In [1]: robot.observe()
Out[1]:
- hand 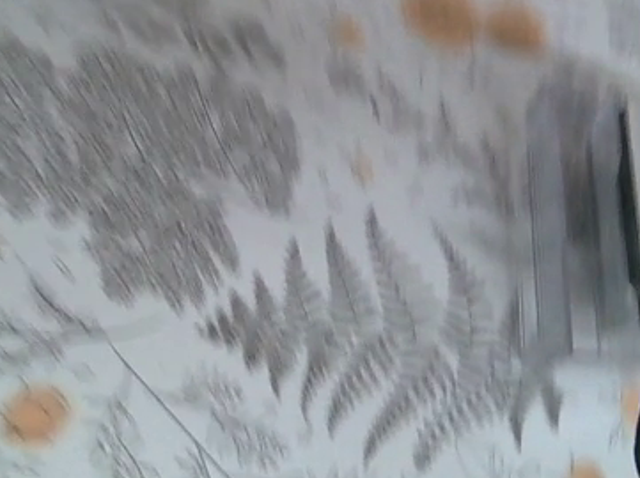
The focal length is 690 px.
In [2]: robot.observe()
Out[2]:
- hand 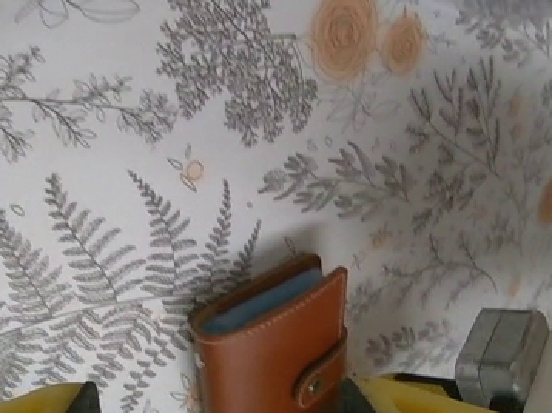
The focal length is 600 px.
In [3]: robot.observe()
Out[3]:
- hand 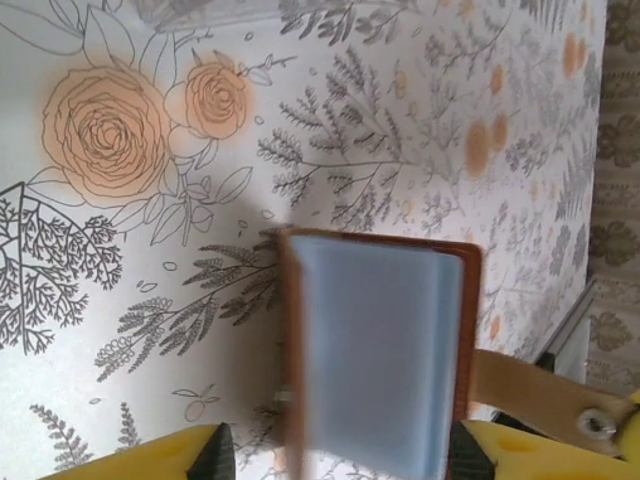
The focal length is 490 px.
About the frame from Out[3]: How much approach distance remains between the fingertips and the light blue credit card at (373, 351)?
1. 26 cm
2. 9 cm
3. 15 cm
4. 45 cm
2.
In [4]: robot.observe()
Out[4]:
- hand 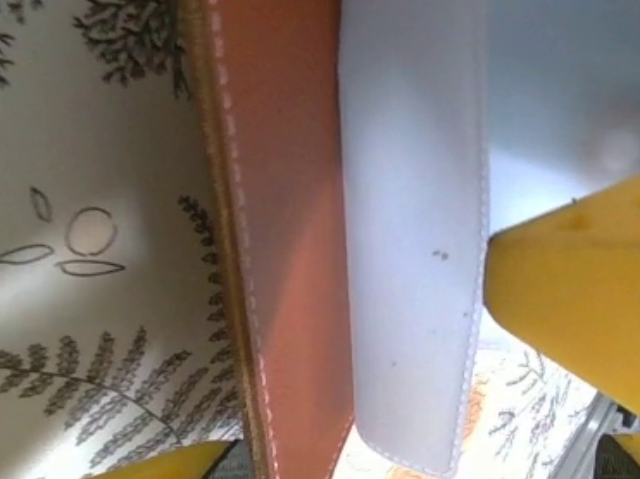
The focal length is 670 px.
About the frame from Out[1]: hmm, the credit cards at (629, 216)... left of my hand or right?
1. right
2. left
1.
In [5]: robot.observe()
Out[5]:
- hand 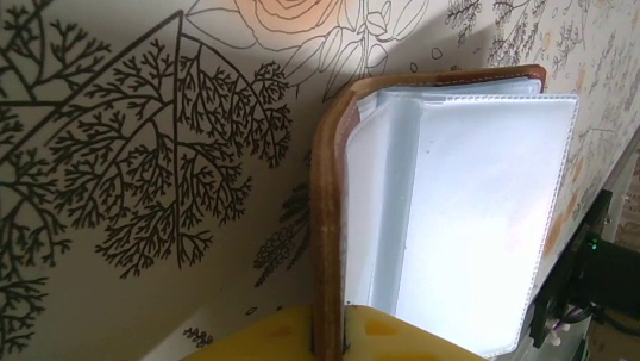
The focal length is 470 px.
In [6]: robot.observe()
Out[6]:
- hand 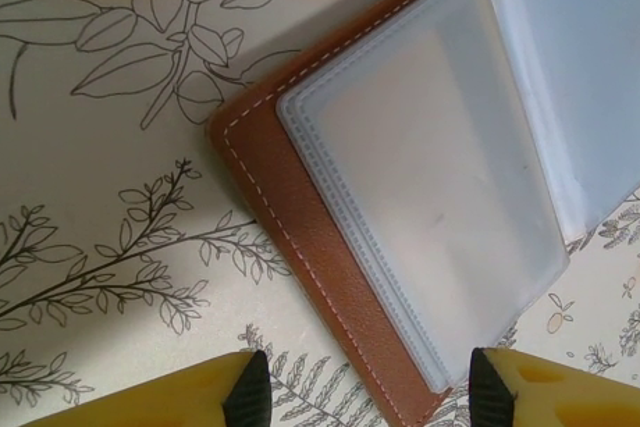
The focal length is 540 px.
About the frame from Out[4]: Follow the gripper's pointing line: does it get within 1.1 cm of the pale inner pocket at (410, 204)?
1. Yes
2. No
2.
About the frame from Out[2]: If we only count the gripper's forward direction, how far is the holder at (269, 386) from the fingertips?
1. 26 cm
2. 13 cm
2.
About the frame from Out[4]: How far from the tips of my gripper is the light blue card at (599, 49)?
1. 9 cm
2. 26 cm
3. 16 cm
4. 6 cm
1.
